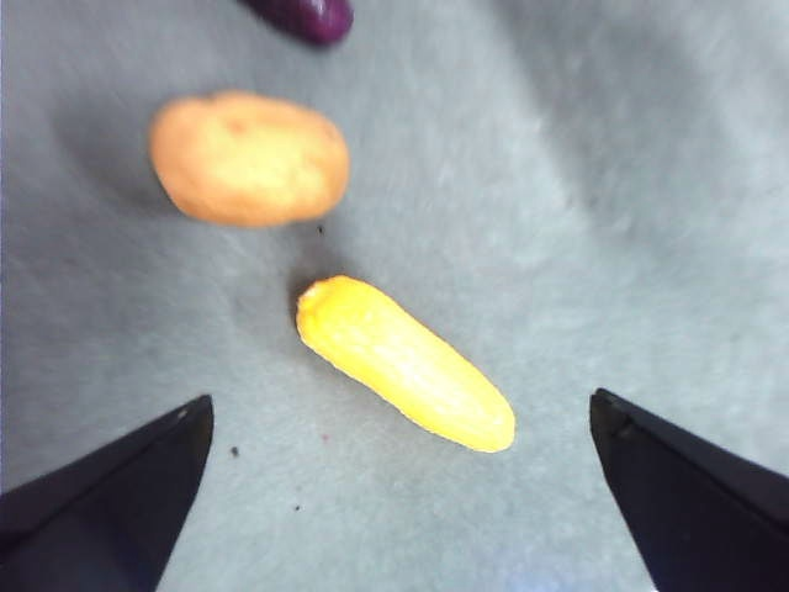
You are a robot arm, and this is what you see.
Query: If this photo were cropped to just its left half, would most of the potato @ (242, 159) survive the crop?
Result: yes
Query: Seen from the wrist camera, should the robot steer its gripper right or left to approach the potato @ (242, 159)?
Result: left
